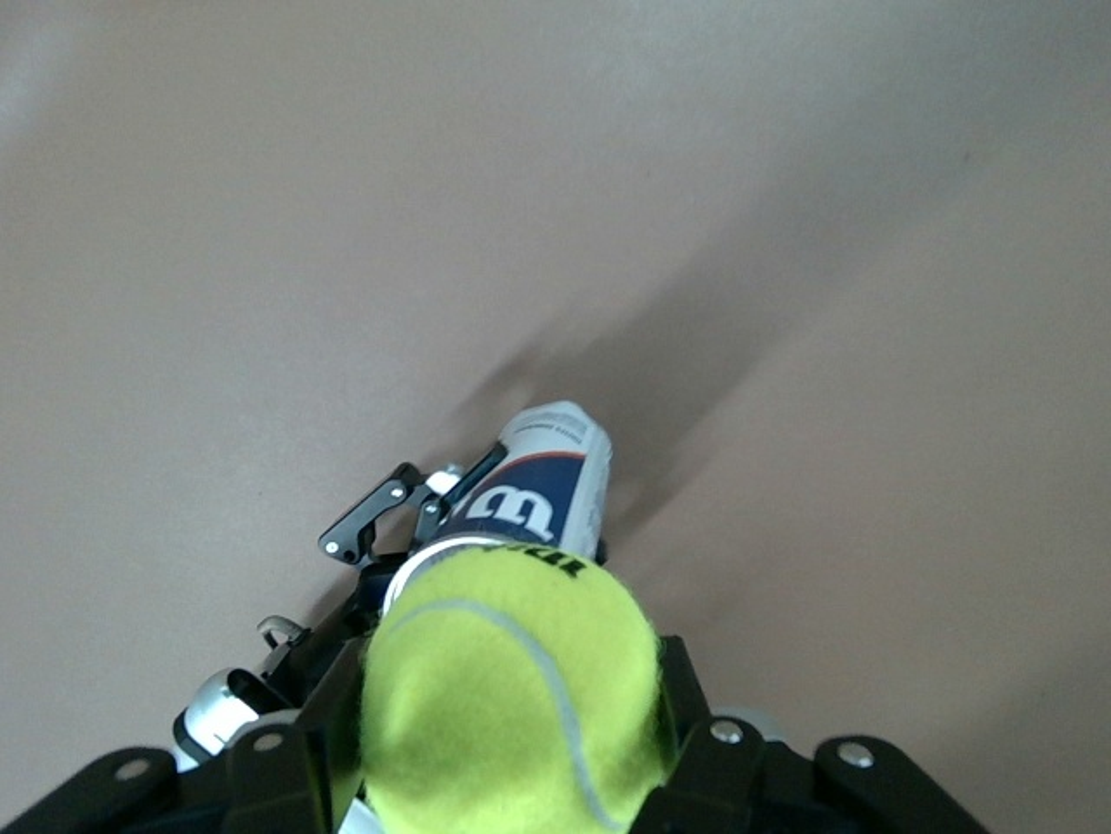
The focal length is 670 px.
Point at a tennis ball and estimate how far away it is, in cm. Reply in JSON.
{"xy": [511, 685], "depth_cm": 12.0}
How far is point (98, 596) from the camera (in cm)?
52.3
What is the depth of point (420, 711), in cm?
12.0
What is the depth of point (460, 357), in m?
0.442
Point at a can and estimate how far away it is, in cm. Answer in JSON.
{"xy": [542, 496], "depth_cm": 28.5}
